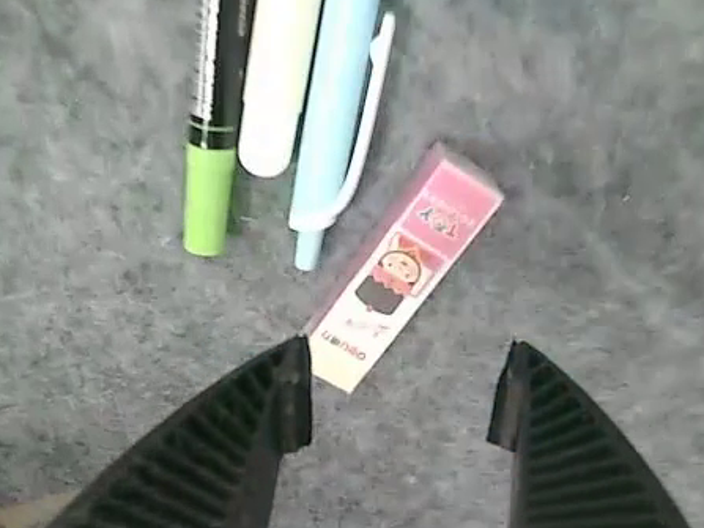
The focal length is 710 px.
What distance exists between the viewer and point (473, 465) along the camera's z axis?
193 millimetres

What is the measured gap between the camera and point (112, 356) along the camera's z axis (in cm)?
18.8

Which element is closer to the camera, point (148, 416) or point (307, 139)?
point (307, 139)

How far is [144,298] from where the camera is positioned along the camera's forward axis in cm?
18.1

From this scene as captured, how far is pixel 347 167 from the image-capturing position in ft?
0.537

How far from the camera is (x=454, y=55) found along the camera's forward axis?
0.505 feet

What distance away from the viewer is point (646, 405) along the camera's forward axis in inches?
7.16

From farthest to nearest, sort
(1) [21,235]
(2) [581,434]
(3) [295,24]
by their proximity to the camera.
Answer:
(1) [21,235], (3) [295,24], (2) [581,434]

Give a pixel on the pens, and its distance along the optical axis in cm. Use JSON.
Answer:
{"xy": [266, 29], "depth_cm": 14.5}

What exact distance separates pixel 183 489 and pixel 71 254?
3.96 inches

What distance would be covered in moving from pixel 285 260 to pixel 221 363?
0.113 ft

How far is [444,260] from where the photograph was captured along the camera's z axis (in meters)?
0.156

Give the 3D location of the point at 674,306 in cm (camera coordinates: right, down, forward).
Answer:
(7.8, 1.0, 17.1)

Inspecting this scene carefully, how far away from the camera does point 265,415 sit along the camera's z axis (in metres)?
0.113

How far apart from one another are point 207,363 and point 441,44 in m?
0.100

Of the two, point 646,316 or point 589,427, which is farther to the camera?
point 646,316

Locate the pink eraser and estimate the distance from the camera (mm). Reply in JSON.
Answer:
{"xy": [411, 264], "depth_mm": 156}

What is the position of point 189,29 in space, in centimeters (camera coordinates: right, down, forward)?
(-3.5, -5.1, 15.5)

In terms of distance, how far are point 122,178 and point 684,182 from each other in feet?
0.428
